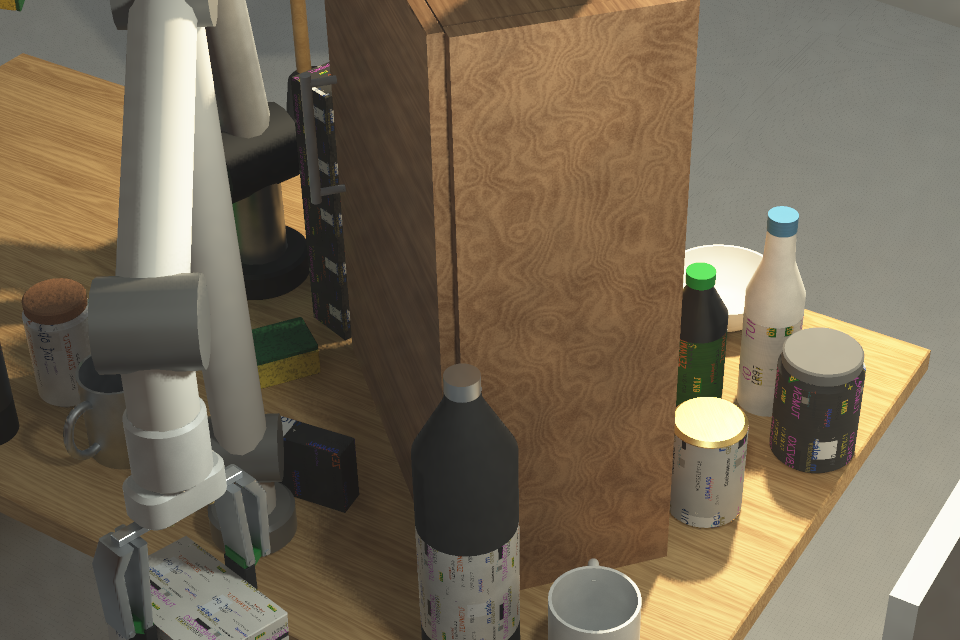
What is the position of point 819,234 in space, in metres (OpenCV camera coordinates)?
(0.699, -0.176, 3.605)

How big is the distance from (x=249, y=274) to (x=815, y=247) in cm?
184.7

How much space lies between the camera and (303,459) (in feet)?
5.563

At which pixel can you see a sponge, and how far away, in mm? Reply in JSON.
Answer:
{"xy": [285, 352], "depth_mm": 1860}

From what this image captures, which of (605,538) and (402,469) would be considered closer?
(605,538)

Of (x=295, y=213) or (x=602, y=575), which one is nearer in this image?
(x=602, y=575)

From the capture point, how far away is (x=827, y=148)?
3.875 meters

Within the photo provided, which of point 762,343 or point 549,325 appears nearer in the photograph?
point 549,325

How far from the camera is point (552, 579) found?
1.630 metres

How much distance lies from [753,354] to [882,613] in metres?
1.120

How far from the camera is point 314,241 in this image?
6.224 ft

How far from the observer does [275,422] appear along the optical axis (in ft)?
5.305

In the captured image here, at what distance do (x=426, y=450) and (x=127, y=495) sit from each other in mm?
293

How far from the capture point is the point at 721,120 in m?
3.982

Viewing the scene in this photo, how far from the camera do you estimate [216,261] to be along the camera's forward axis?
143.1cm

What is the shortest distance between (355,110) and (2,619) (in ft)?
4.878

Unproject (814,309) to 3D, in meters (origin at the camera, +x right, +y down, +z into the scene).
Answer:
(0.649, -0.020, 3.398)

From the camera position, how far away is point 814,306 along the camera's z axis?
11.174 feet
